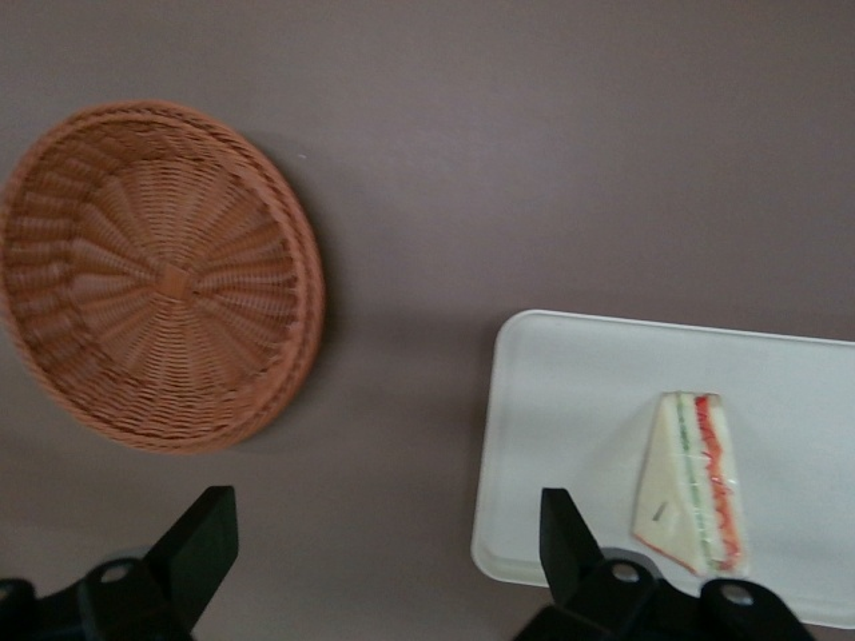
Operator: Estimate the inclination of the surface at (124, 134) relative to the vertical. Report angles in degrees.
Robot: 32 deg
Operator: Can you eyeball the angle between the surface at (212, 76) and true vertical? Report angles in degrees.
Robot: 90 deg
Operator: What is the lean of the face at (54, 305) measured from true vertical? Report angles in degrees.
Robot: 34 deg
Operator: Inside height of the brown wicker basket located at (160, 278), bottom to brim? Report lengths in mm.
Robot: 45 millimeters
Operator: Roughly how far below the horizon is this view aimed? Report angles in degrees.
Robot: 78 deg
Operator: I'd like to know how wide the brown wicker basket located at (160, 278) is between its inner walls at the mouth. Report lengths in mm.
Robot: 272 millimeters
